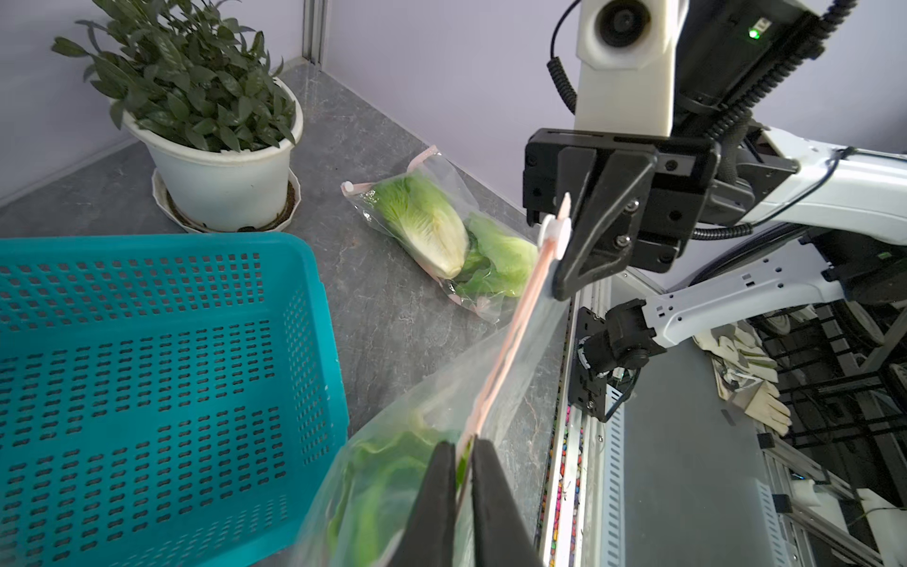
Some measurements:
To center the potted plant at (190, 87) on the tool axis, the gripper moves 25.2 cm to the left and 10.4 cm up.
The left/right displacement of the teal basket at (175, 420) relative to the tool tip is 28.1 cm to the left.
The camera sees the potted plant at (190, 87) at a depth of 30.0 cm.
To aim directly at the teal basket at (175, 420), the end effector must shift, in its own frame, down.
